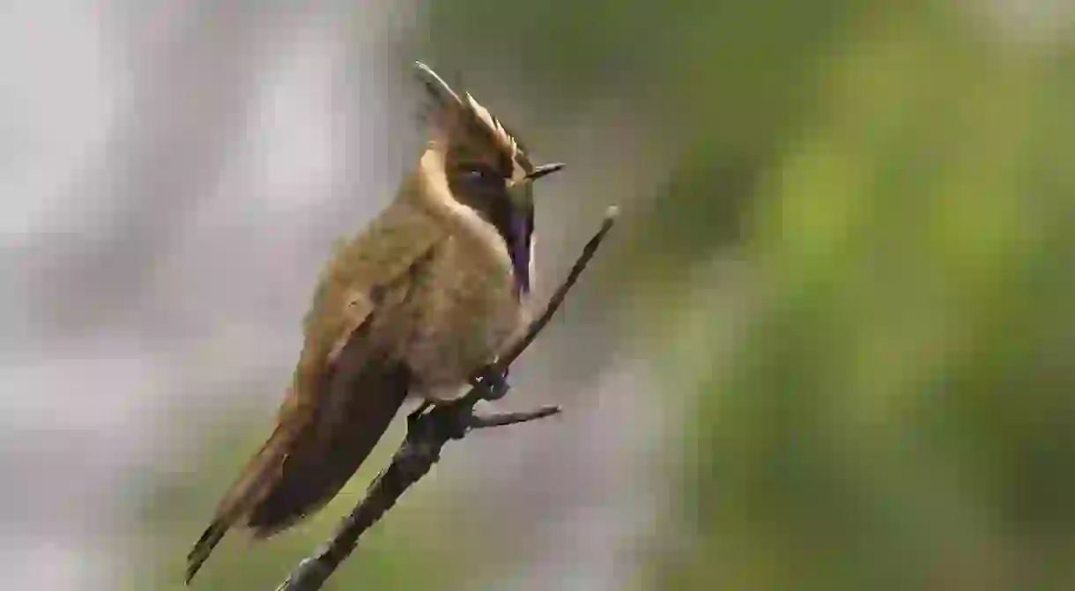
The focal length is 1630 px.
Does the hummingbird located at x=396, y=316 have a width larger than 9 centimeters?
No

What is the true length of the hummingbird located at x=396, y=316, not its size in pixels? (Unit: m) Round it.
0.10 meters

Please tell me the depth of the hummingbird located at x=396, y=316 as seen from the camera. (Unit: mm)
302 millimeters

